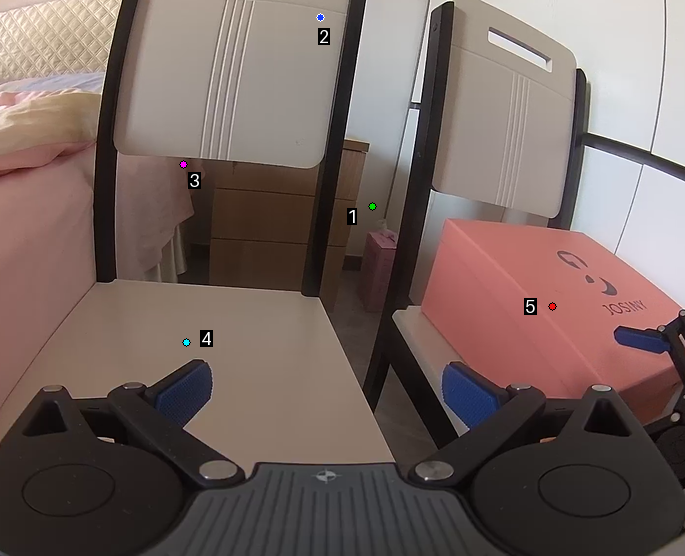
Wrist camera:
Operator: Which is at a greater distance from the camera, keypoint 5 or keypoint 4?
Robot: Keypoint 4
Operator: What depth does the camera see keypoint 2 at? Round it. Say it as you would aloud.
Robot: Sixteen inches
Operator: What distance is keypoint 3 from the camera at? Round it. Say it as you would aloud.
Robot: Thirty-five inches
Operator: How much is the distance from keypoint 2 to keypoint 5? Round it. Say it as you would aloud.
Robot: Eighteen inches
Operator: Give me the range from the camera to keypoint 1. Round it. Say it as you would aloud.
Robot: Fifty-eight inches
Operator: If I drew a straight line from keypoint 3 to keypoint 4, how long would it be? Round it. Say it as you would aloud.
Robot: Twenty-eight inches
